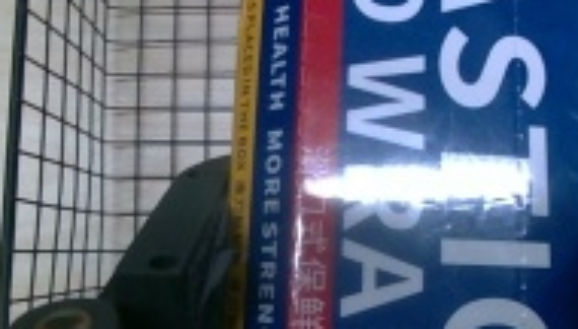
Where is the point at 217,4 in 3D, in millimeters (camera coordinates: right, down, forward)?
(-27, -62, 259)

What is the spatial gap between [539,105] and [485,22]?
0.52 inches

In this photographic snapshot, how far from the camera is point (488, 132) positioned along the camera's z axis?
0.084 meters

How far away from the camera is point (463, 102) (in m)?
0.085

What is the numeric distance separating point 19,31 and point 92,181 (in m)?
0.081

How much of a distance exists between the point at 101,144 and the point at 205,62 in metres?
0.049

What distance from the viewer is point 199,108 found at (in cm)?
25.4

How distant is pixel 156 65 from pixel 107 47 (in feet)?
0.066

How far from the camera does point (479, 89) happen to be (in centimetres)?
8.5

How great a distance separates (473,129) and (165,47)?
0.191 meters

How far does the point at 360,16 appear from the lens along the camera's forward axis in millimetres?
86

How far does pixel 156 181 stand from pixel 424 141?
7.09 inches

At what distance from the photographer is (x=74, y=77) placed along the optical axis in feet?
0.844

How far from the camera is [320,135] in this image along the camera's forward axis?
8.5cm

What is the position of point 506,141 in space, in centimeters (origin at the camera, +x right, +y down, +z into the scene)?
(2.8, -0.3, 8.4)

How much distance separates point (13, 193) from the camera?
178 millimetres

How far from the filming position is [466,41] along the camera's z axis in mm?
86

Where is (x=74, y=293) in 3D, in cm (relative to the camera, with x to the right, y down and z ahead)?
(-7.8, 4.7, 24.8)
